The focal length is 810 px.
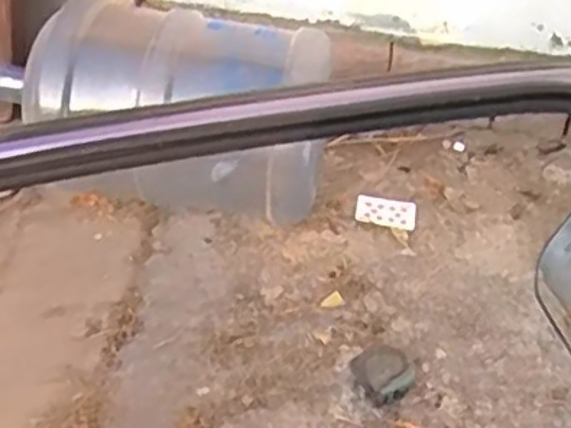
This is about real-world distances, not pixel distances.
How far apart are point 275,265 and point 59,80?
36.5 cm

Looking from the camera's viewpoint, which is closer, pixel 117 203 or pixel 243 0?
pixel 117 203

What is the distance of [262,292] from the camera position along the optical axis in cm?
105.7

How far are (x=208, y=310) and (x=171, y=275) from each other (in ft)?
0.269

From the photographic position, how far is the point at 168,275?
42.58 inches

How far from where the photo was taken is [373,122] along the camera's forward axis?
947 mm

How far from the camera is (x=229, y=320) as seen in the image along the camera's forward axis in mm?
1021

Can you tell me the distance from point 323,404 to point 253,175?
38.8 centimetres

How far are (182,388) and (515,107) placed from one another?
508mm

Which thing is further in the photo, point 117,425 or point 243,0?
point 243,0

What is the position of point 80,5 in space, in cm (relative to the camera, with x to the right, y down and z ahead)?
(-26.1, -26.5, 104.7)

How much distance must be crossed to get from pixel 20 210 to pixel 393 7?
64.5cm

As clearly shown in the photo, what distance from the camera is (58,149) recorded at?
0.877 m

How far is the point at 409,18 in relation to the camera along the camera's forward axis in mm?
1296

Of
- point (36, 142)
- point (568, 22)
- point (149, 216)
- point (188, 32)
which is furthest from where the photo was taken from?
point (568, 22)

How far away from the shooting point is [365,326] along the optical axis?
3.378 ft

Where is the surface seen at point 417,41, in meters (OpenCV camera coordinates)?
(0.214, -0.281, 1.314)

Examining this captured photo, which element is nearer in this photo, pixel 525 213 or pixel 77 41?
pixel 77 41

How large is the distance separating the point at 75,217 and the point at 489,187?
61.7 cm

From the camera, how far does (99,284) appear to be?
41.87 inches

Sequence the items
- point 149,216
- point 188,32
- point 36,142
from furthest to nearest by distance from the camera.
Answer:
point 149,216 > point 188,32 > point 36,142

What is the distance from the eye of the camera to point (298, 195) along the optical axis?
105.0 cm

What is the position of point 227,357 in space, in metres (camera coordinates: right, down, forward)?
(-0.069, 0.172, 0.978)
